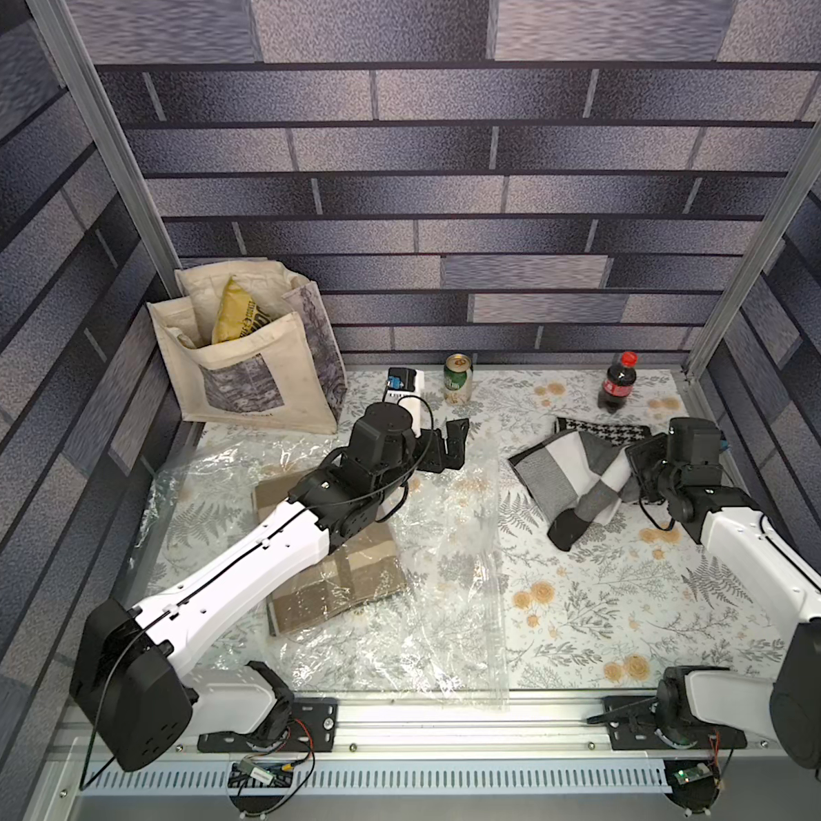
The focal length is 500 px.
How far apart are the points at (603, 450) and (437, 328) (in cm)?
47.6
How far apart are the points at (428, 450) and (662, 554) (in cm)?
54.5
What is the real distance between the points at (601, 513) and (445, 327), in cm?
54.8
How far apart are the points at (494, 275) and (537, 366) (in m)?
0.289
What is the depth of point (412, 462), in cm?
65.2
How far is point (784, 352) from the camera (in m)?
0.956
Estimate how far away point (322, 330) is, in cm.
105.4
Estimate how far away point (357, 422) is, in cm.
55.8
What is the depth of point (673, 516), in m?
0.656
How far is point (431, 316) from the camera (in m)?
1.168
